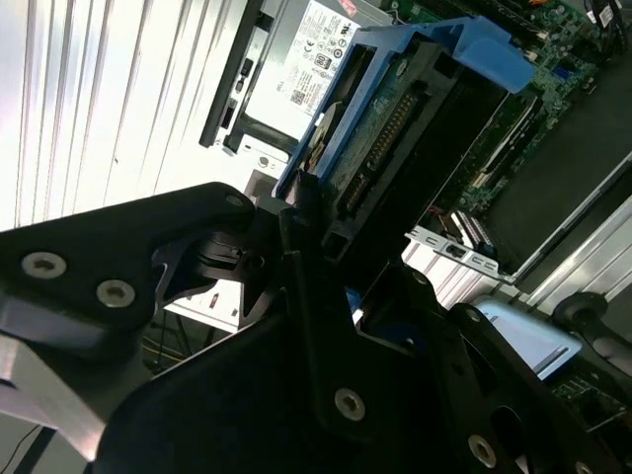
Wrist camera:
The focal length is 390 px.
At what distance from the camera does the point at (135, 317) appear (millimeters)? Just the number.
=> 66
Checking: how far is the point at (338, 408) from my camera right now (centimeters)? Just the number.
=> 6.3
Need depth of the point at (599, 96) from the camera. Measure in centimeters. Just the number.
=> 41.0
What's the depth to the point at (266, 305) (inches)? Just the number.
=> 3.8
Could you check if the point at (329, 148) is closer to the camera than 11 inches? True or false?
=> True.
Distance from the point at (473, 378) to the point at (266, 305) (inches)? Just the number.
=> 2.0
